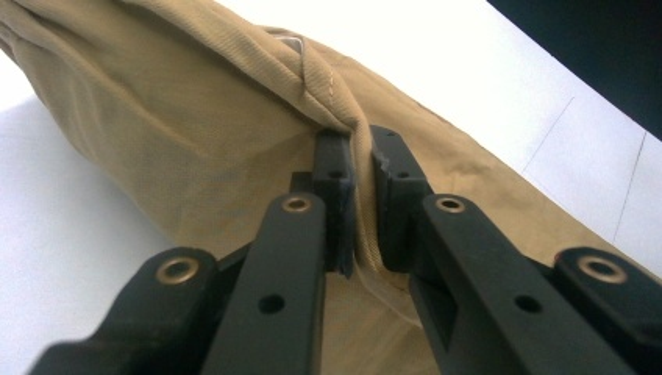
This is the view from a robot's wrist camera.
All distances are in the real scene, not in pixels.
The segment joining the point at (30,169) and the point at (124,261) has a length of 0.062 meters.
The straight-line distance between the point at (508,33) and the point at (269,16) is 0.306 meters.
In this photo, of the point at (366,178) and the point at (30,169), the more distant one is the point at (30,169).
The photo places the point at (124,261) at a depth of 0.149 meters.
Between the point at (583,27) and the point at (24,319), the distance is 0.547 meters.
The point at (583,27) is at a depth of 0.395 meters.
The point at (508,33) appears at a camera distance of 0.412 meters.
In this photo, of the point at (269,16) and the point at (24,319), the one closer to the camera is the point at (24,319).
